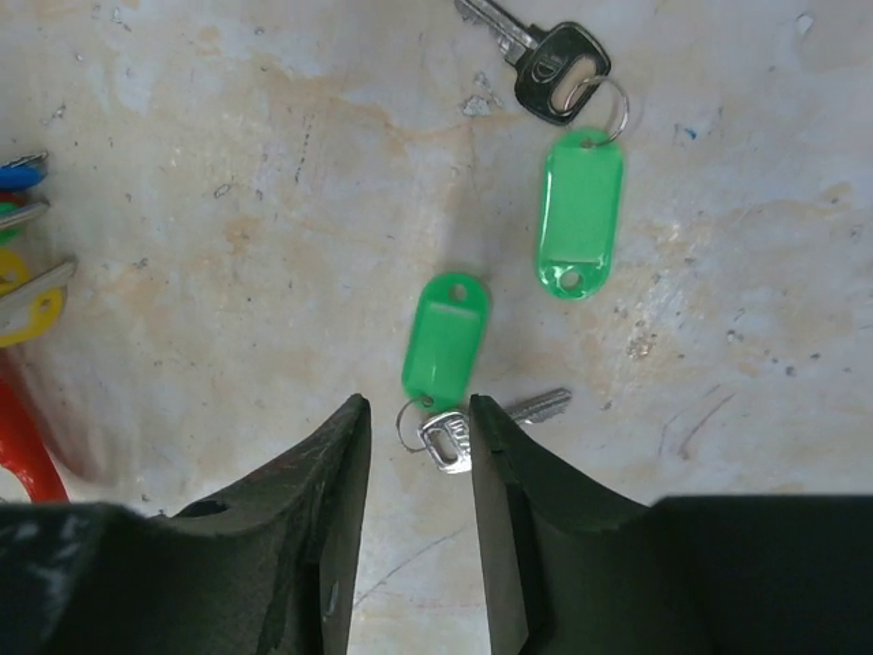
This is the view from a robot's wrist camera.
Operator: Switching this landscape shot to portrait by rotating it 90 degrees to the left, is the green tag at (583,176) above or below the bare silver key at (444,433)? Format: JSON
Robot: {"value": "above"}
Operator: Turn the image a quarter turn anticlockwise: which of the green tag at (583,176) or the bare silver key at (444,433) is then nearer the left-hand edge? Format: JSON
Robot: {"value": "the green tag"}
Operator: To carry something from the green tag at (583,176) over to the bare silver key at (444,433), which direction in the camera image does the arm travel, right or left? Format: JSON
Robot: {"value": "left"}
